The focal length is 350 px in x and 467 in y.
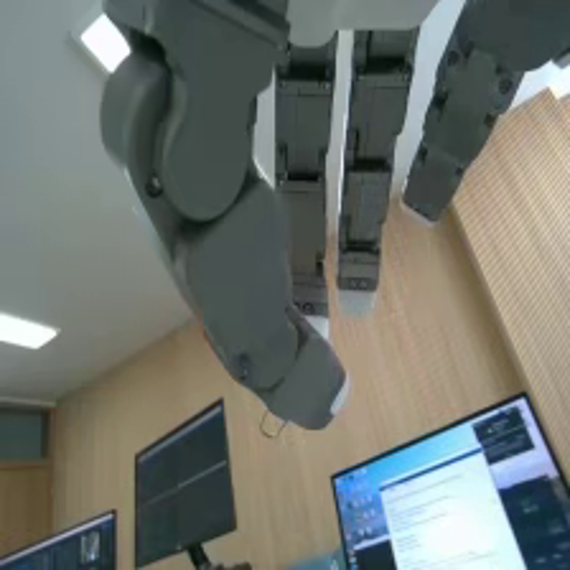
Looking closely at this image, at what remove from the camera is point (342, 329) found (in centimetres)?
289.2

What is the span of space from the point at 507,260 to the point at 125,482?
3681 mm

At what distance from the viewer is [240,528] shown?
2.812 m

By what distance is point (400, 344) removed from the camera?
267.0 centimetres

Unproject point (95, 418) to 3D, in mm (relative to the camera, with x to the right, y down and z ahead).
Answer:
(-2158, 1132, 3863)

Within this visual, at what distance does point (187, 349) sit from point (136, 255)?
3.158 ft

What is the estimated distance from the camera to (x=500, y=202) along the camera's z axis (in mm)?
2413

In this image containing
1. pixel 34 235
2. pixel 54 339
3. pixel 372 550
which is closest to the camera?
pixel 372 550

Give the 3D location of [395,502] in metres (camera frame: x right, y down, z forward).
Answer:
(0.281, 0.433, 0.912)

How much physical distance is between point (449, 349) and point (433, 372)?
0.545ft

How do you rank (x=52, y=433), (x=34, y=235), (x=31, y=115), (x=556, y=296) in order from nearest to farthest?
(x=31, y=115) < (x=556, y=296) < (x=34, y=235) < (x=52, y=433)

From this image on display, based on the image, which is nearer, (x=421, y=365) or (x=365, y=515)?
(x=365, y=515)

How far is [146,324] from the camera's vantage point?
11.430 ft

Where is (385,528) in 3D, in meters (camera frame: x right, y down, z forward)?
(0.253, 0.481, 0.906)

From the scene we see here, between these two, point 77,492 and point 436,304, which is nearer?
point 436,304

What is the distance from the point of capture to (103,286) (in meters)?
2.987

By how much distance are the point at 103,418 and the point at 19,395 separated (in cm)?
118.3

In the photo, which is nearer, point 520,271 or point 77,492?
point 520,271

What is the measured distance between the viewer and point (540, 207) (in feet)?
7.549

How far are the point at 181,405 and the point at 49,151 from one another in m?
2.004

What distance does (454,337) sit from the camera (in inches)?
99.25

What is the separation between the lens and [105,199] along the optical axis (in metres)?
2.387

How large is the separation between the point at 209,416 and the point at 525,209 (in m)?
2.294
